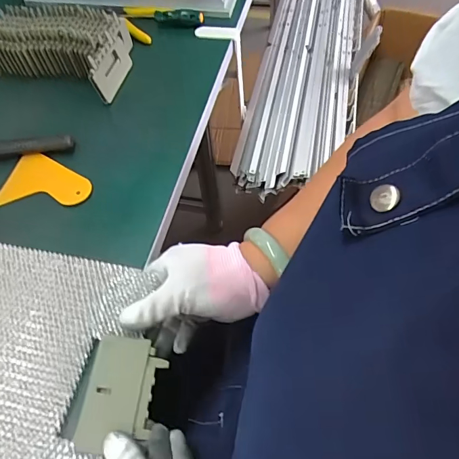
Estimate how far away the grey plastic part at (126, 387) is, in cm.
32.0
